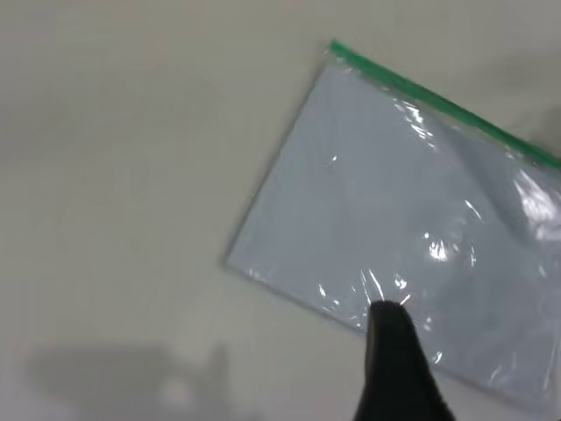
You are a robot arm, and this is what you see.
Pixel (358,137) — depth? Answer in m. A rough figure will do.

From where the picture was taken, pixel (358,137) is about 0.48 meters away.

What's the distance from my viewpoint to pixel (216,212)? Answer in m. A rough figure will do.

Looking through the camera, pixel (216,212) is about 0.45 meters away.

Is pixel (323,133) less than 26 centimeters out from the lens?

No.

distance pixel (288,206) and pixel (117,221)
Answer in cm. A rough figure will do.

The distance from pixel (288,206) to pixel (117,221) is 14 centimeters.

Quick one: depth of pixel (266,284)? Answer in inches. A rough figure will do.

The range from the camera to pixel (266,284) is 17 inches.

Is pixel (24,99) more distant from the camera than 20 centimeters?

Yes.

